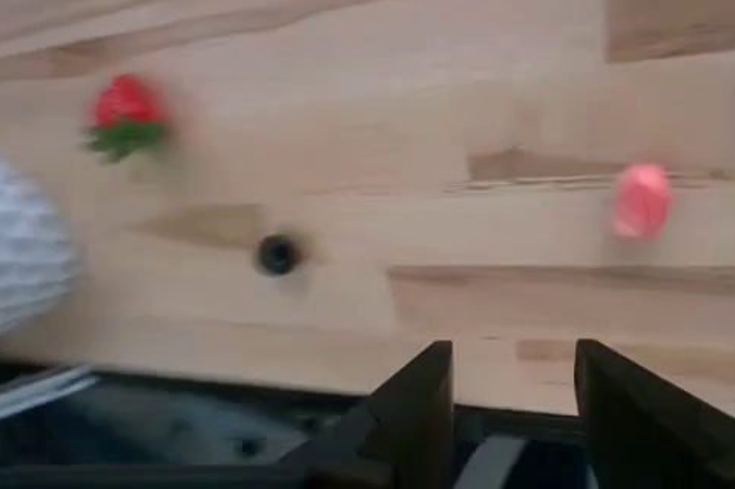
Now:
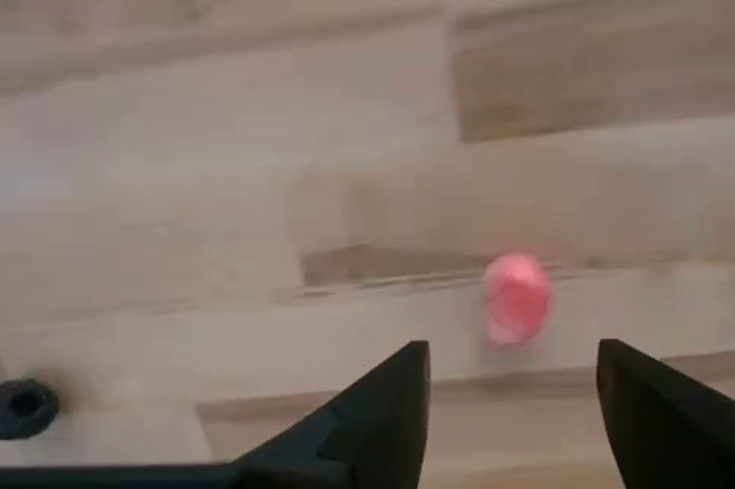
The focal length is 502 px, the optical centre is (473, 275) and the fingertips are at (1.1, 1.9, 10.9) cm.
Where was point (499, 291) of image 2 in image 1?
[626, 195]
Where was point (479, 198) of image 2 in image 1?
[618, 112]
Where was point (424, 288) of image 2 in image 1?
[564, 188]
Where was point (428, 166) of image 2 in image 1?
[577, 83]
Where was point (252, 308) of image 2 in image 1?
[431, 196]
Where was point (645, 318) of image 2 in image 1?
out of view
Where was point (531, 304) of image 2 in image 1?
[652, 207]
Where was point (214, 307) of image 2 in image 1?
[404, 193]
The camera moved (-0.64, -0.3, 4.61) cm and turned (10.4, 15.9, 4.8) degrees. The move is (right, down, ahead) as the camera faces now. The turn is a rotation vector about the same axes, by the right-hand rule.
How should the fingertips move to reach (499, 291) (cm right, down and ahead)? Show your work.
Match in image 1: (626, 195)
Lens distortion: small
Corrected for the turn = (626, 195) rotated by (-10.4, -15.9, -4.8) degrees = (478, 283)
Disparity in x = 478 - 499 = -21 px
Pixels from centre = 478 - 473 = 5 px
Depth = (focal length · move right - pixels from centre · move ahead) / disparity = (502 · (-0.64) - 5 · 4.61) / (-21) = (-321.28 - 23.05) / (-21) = -344.33 / (-21) = 16.4 cm
Right of the camera = (x - centre x) · depth / focal length = (499 - 473) · 16.4 / 502 = 0.8 cm
Down from the camera = (y - centre y) · depth / focal length = (291 - 275) · 16.4 / 502 = 0.5 cm
Offset = (right, down, depth) - fingertips = (0.8, 0.5, 16.4) - (1.1, 1.9, 10.9) = (-0.3, -1.4, 5.5) cm
Would the fingertips close on that exact spot? no
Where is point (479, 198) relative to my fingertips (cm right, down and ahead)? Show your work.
Match in image 1: (618, 112)
Lens distortion: small
Corrected for the turn = (618, 112) rotated by (-10.4, -15.9, -4.8) degrees = (463, 207)
Disparity in x = 463 - 479 = -16 px
Pixels from centre = 463 - 473 = -10 px
Depth = (focal length · move right - pixels from centre · move ahead) / disparity = (502 · (-0.64) - (-10) · 4.61) / (-16) = (-321.28 - (-46.1)) / (-16) = -275.18 / (-16) = 17.2 cm
Right of the camera = (x - centre x) · depth / focal length = (479 - 473) · 17.2 / 502 = 0.2 cm
Down from the camera = (y - centre y) · depth / focal length = (198 - 275) · 17.2 / 502 = -2.6 cm
Offset = (right, down, depth) - fingertips = (0.2, -2.6, 17.2) - (1.1, 1.9, 10.9) = (-0.9, -4.5, 6.3) cm
Would the fingertips close on that exact spot? no
